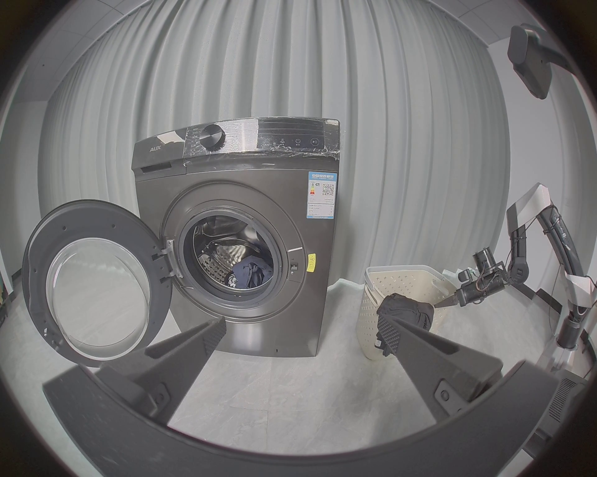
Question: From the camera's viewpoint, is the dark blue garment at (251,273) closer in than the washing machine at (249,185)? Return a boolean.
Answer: False

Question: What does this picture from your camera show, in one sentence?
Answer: It shows an open front-loading washing machine beside a light basket holding dark fabric, with a robotic arm reaching in from the right.

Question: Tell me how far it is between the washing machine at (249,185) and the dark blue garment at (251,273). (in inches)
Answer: ~14.2 inches

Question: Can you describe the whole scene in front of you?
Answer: A dark grey front-loading washing machine stands in front of a pale grey curtain with its round door wide open and some fabric in the drum. To its right, a cream-coloured basket sits on the floor with dark fabric at its rim. A black robotic arm reaches in from the right, and the jaws of your gripper show at the bottom.

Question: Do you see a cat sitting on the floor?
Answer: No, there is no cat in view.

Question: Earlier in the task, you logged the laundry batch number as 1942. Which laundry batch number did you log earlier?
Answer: Batch number 1942.

